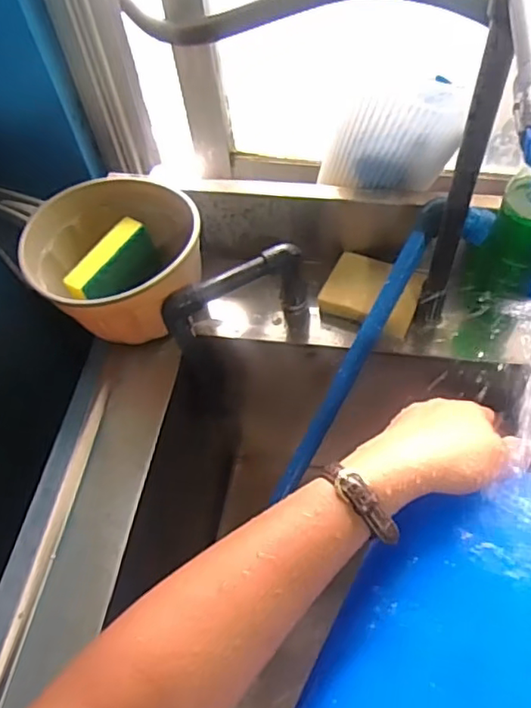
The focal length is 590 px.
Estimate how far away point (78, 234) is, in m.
0.566
